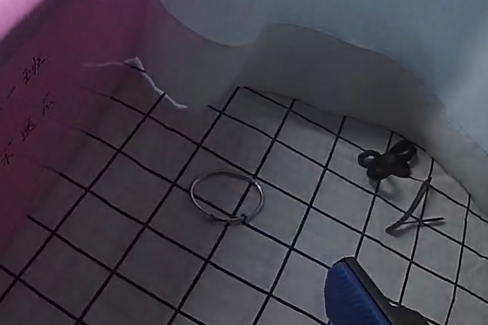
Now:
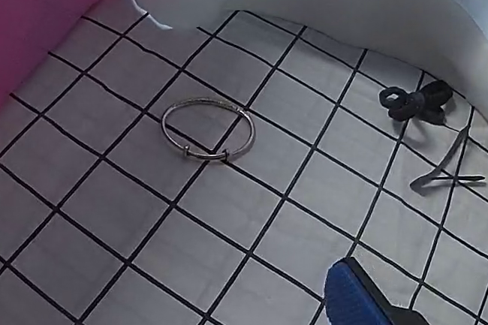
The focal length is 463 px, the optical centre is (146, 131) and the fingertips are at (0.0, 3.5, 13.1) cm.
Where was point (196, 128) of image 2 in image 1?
[217, 196]
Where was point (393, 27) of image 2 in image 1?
[369, 99]
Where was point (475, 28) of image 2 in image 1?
[437, 100]
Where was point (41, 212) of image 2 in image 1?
[101, 274]
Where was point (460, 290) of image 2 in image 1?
[429, 308]
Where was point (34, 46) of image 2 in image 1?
[75, 129]
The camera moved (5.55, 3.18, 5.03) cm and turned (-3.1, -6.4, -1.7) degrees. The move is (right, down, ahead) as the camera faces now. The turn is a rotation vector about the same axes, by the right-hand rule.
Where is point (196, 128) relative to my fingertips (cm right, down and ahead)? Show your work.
Match in image 1: (217, 196)
Lens distortion: small
Without the rotation = (217, 196) rotated by (3.1, 6.4, 1.7) degrees = (269, 175)
Disparity in x = 269 - 196 = 73 px
Pixels from centre = 269 - 146 = 123 px
Depth = (focal length * move right - pixels from centre * move ahead) / disparity = (463 * 5.55 - 123 * 5.03) / 73 = (2569.65 - 618.69) / 73 = 1950.96 / 73 = 26.7 cm
Right of the camera = (x - centre x) * depth / focal length = (196 - 146) * 26.7 / 463 = 2.9 cm
Down from the camera = (y - centre y) * depth / focal length = (128 - 131) * 26.7 / 463 = -0.2 cm
Offset = (right, down, depth) - fingertips = (2.9, -0.2, 26.7) - (0.0, 3.5, 13.1) = (2.9, -3.7, 13.6) cm
Is that point where the fingertips would close? no
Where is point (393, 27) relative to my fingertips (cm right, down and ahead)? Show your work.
Match in image 1: (369, 99)
Lens distortion: too large to triangulate
Depth by eye ~ 28.4 cm
Right of the camera ~ 17.3 cm
Down from the camera ~ -7.2 cm
Offset = (right, down, depth) - fingertips = (17.3, -7.2, 28.4) - (0.0, 3.5, 13.1) = (17.3, -10.7, 15.3) cm
Is that point where the fingertips would close? no
